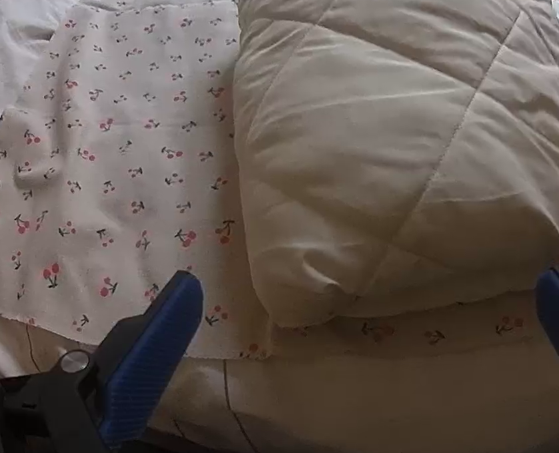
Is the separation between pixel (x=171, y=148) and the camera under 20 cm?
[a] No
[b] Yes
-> [a]
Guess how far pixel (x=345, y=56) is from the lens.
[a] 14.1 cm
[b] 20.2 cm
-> [b]
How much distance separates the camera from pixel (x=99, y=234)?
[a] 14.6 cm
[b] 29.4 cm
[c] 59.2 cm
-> [b]
